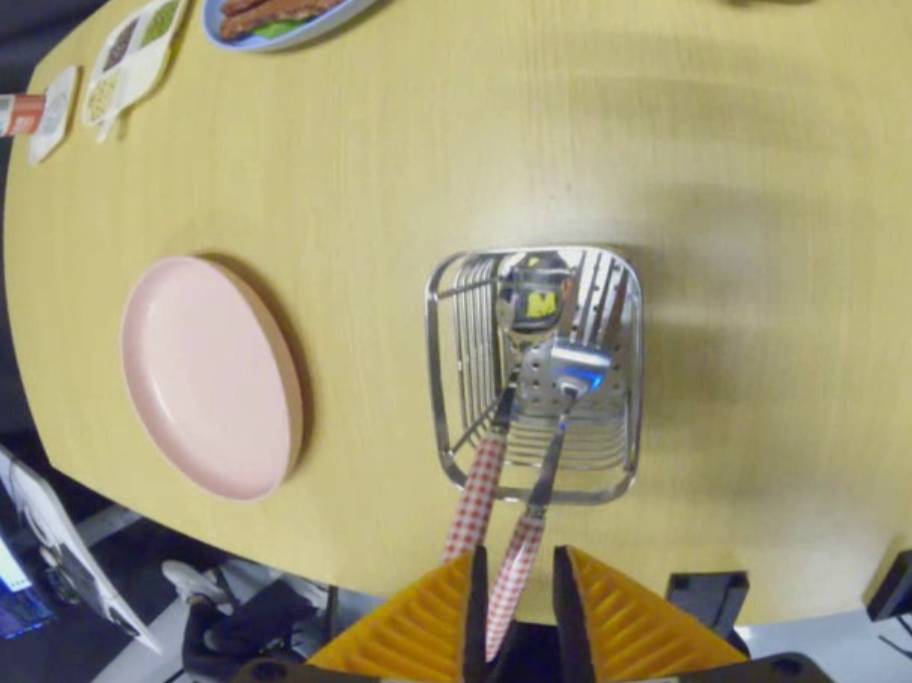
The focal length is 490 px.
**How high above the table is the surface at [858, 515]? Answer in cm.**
0.0 cm

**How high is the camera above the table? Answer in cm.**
26.2 cm

